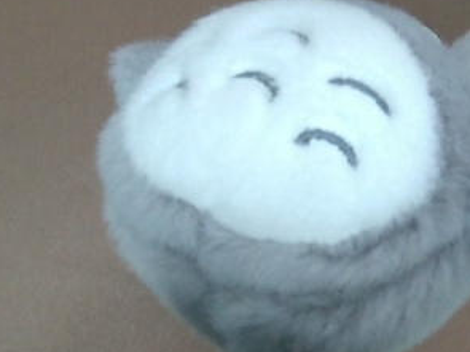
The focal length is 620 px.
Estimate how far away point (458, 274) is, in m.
0.118
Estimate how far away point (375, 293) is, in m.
0.113
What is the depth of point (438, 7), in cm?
20.7
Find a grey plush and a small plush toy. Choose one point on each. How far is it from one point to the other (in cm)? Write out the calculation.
Grey plush: pixel (292, 312), depth: about 11.3 cm
Small plush toy: pixel (317, 177), depth: about 11.0 cm
Offset in the image plane: about 2.5 cm
Depth offset = 11.3 - 11.0 = 0.3 cm
Straight-line distance = sqrt(offset in the image plane^2 + depth offset^2) = sqrt(2.5^2 + 0.3^2) = 2.5 cm
